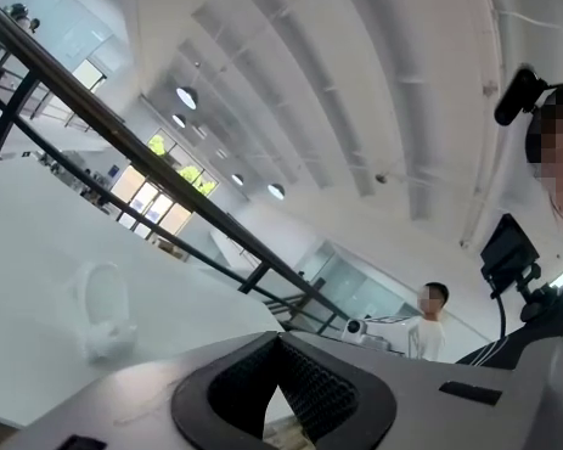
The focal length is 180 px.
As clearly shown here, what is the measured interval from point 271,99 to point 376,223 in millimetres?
3812

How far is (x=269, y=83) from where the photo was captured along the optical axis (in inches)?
142.53

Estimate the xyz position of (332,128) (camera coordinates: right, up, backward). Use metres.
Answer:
(1.004, 1.915, -3.424)

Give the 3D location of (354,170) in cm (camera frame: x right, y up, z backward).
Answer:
(168.1, 126.9, -410.5)

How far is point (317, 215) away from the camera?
17.060ft

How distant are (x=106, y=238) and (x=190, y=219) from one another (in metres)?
5.96

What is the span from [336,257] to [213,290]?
18.787 feet

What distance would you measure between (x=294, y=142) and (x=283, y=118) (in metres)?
0.67

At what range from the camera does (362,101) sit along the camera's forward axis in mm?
2682

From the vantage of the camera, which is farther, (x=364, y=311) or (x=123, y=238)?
(x=364, y=311)

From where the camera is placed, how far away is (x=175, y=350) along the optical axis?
0.30 m

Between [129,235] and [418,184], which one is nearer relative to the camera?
[129,235]

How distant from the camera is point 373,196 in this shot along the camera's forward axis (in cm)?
445.3

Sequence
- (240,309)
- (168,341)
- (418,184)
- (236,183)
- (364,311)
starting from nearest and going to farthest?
(168,341), (240,309), (418,184), (364,311), (236,183)

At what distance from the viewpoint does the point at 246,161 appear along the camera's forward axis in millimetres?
6514

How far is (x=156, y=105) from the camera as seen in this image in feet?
15.13

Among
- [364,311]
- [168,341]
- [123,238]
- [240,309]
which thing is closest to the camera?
[168,341]

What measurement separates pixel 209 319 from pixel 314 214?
4.95m

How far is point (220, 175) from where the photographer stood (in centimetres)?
646.4

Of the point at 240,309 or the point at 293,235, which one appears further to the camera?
the point at 293,235

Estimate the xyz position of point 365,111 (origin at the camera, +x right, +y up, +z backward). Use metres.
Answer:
(1.425, 1.959, -2.802)

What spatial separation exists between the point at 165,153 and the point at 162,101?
1681 millimetres

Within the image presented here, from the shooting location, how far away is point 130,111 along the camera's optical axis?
14.263 ft
